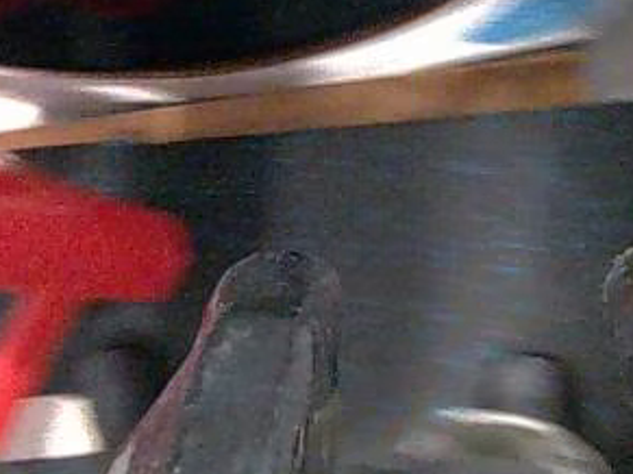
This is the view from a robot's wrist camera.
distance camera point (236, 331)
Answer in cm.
7.4
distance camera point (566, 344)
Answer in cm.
59.5
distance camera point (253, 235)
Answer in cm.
66.3
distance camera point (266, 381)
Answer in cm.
6.7
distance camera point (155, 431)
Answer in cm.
6.7
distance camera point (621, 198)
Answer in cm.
59.9
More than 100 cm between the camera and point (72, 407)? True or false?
false
